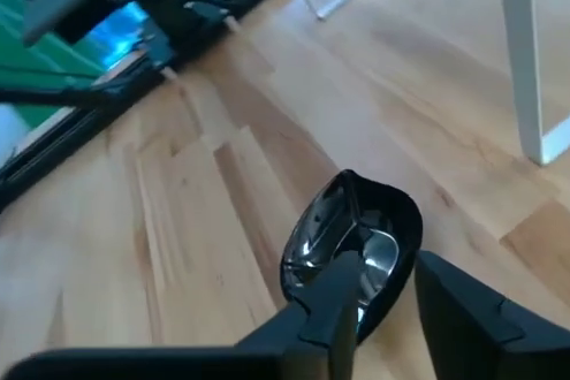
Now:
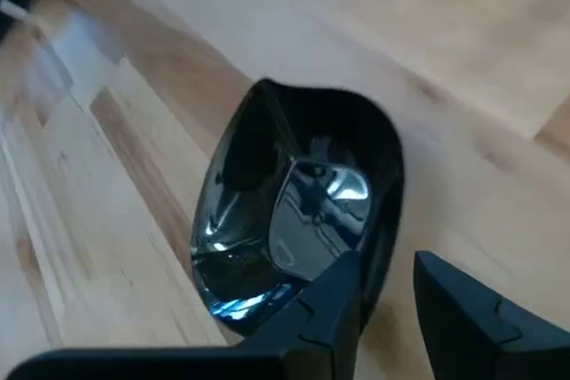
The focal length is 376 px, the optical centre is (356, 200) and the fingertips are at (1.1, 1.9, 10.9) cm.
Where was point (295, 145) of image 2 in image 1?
[357, 213]
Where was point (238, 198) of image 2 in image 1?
[325, 234]
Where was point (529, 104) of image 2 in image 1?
[501, 219]
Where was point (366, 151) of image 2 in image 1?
[402, 226]
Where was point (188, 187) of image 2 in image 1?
[276, 224]
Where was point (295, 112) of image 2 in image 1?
[362, 193]
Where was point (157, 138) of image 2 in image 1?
[259, 186]
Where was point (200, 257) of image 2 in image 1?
[297, 266]
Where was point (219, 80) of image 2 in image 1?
[314, 159]
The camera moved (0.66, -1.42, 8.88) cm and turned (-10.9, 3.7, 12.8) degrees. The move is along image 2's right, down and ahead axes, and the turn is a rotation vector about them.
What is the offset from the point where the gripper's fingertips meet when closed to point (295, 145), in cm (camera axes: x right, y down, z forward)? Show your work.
Match in image 1: (357, 213)
Lens distortion: small
Without the rotation = (357, 213) rotated by (10.9, -3.7, -12.8) degrees = (328, 144)
Parallax in x = 328 - 295 = 33 px
Pixels from centre = 328 - 356 = -28 px
Depth = (focal length × move right - pixels from centre × move ahead) / parallax = (376 × 0.66 - (-28) × 8.88) / 33 = (248.16 - (-248.64)) / 33 = 496.8 / 33 = 15.1 cm
Right of the camera = (x - centre x) × depth / focal length = (295 - 356) × 15.1 / 376 = -2.4 cm
Down from the camera = (y - centre y) × depth / focal length = (145 - 200) × 15.1 / 376 = -2.2 cm
Offset = (right, down, depth) - fingertips = (-2.4, -2.2, 15.1) - (1.1, 1.9, 10.9) = (-3.5, -4.1, 4.2) cm
Is that point where the fingertips would close? no
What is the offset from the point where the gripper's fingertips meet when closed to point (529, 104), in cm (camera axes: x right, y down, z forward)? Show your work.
Match in image 1: (501, 219)
Lens distortion: small
Without the rotation = (501, 219) rotated by (10.9, -3.7, -12.8) degrees = (469, 118)
Parallax in x = 469 - 529 = -60 px
Pixels from centre = 469 - 356 = 113 px
Depth = (focal length × move right - pixels from centre × move ahead) / parallax = (376 × 0.66 - 113 × 8.88) / (-60) = (248.16 - 1003.44) / (-60) = -755.28 / (-60) = 12.6 cm
Right of the camera = (x - centre x) × depth / focal length = (529 - 356) × 12.6 / 376 = 5.8 cm
Down from the camera = (y - centre y) × depth / focal length = (104 - 200) × 12.6 / 376 = -3.2 cm
Offset = (right, down, depth) - fingertips = (5.8, -3.2, 12.6) - (1.1, 1.9, 10.9) = (4.7, -5.1, 1.7) cm
Is that point where the fingertips would close? no
